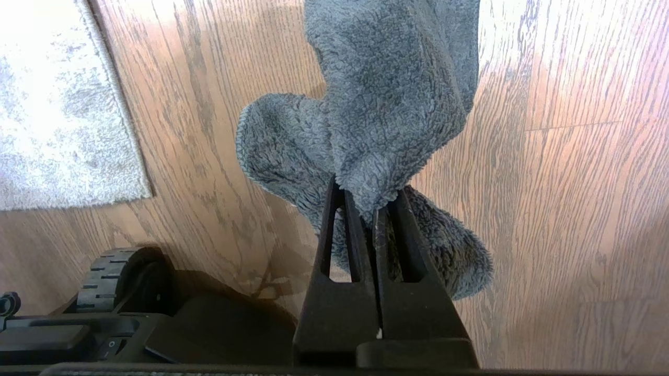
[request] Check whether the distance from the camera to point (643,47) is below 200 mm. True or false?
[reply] false
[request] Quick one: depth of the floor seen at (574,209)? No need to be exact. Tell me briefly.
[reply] Measured from the camera, the floor seen at (574,209) is 492 mm away.
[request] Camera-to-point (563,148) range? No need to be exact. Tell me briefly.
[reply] The distance between the lens and point (563,148) is 457 mm.
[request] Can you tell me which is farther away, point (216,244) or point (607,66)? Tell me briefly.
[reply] Measured from the camera, the farther of point (216,244) and point (607,66) is point (216,244).
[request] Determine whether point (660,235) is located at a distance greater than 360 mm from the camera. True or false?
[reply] true
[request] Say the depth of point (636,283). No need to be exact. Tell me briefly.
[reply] Point (636,283) has a depth from the camera of 538 mm.
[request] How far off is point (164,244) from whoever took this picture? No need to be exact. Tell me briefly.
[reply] The estimated depth of point (164,244) from the camera is 533 mm.
